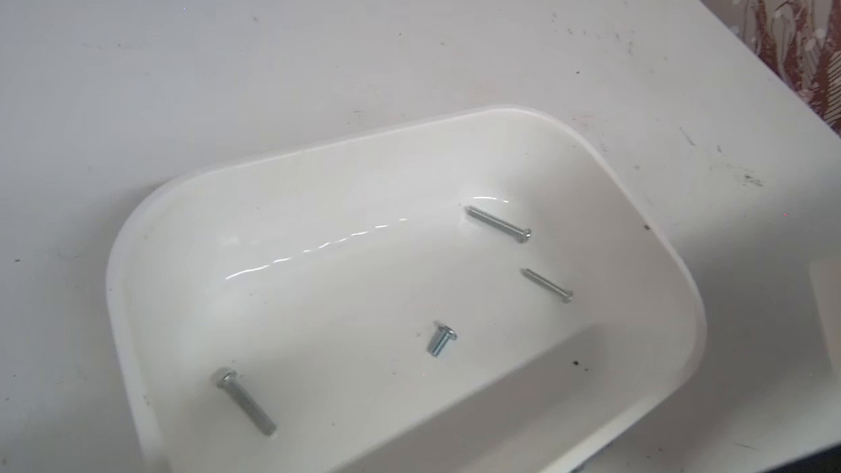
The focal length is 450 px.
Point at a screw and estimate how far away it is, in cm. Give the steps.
Position in the image: (479, 214)
Edges: (466, 212), (529, 238)
Size in the image = √((529 - 466)² + (238 - 212)²) = 68 px
Actual size ≈ 4.4 cm
Depth = focal length × actual size / size in the image = 450 × 4.4 / 68 = 29.1 cm
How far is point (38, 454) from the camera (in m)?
0.183
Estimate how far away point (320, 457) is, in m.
0.208
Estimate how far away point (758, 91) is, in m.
0.505
